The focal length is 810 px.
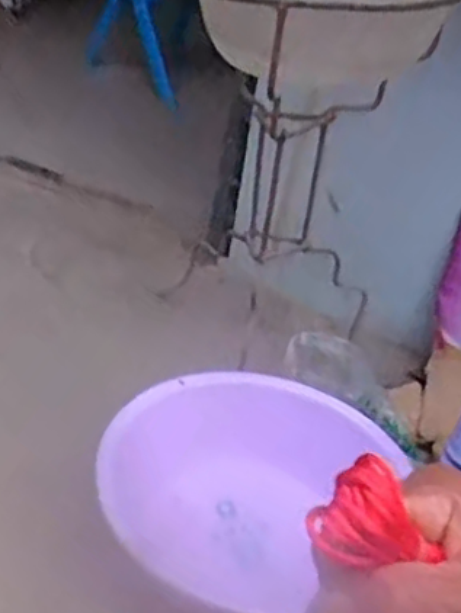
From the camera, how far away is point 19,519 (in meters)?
1.144

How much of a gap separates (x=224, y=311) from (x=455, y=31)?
2.089 feet

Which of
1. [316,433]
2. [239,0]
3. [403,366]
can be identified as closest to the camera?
[239,0]

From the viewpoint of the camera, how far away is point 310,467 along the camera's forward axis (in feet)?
3.485

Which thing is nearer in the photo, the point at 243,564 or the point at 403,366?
the point at 243,564

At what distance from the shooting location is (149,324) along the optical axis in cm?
148.6

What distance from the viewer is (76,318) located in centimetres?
146.3

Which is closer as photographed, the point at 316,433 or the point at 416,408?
the point at 316,433

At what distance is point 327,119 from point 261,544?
2.033 feet

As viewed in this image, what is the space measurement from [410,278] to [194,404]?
1.665 ft

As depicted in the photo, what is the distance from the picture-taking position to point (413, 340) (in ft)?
4.768

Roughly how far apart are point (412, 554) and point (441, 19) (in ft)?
3.147

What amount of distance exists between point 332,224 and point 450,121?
23.1 centimetres

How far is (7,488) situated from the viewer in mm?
1154

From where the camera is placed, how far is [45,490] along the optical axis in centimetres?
118.5

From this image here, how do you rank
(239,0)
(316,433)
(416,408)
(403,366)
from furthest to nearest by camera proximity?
(403,366) → (416,408) → (316,433) → (239,0)

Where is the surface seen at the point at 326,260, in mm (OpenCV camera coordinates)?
(151, -70, 1326)

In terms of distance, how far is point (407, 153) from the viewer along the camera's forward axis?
50.35 inches

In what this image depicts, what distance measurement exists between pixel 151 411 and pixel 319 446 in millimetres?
225

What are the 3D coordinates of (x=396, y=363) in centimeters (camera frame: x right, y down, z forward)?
(29.3, 10.6, 147.3)

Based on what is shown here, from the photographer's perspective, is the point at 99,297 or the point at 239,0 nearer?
the point at 239,0

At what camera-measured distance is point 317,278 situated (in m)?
1.376

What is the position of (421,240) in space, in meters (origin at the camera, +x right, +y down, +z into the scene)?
(0.306, -0.104, 1.363)
